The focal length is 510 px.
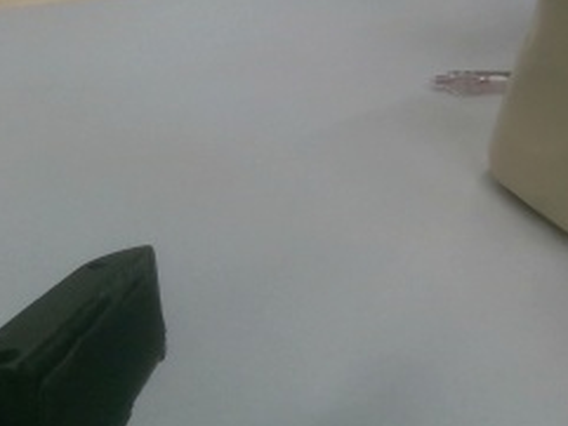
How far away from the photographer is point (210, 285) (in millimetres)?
193

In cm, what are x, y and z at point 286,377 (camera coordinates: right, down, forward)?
(0.1, 5.3, 16.4)

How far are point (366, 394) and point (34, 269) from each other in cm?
12.9

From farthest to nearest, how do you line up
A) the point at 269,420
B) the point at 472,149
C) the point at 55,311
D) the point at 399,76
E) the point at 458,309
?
the point at 399,76, the point at 472,149, the point at 458,309, the point at 269,420, the point at 55,311

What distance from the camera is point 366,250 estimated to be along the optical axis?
209 millimetres

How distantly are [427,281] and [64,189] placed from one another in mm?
160

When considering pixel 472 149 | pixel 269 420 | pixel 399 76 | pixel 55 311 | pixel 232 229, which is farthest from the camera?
pixel 399 76

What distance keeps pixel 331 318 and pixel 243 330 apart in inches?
1.22

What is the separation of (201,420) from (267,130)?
0.16m

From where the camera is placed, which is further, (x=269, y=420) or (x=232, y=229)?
(x=232, y=229)

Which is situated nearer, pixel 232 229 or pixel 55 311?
pixel 55 311

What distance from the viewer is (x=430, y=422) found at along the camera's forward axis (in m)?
0.15

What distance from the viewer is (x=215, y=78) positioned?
0.32 m

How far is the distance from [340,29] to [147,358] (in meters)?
0.35

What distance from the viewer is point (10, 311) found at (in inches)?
7.18

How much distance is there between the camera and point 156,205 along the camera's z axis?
226 mm

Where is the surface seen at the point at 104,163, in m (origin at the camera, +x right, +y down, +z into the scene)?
(-0.082, -0.023, 0.248)

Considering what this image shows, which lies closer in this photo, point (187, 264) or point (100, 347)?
point (100, 347)

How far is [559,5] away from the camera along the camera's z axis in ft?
0.60

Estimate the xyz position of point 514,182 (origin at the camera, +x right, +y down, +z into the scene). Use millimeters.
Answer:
(106, -14, 226)

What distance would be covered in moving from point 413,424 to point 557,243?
4.56 inches

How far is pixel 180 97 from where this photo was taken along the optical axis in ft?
0.98

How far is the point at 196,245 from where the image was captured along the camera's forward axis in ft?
0.69
